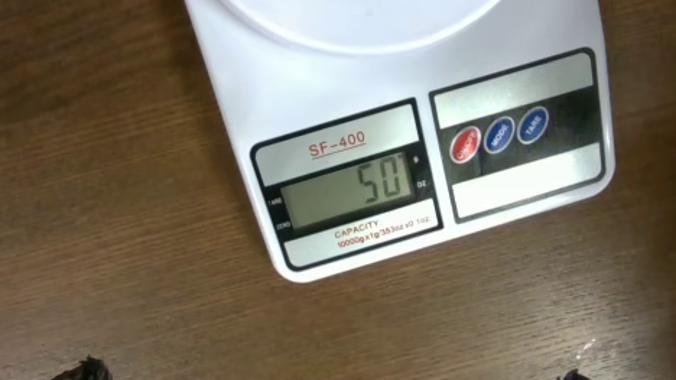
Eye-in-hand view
[request] Jaw opening for the grey LCD display? Tell me briefly.
[reply] Maybe 1.8 cm.
[request] The grey LCD display — real length? Answer in a sentence.
[reply] It measures roughly 5.1 cm.
[request] If you measured straight from the grey LCD display at column 370, row 184 to the scale at column 412, row 83 with a ruler, what would you get? Tell me briefly.
[reply] ~4.3 cm
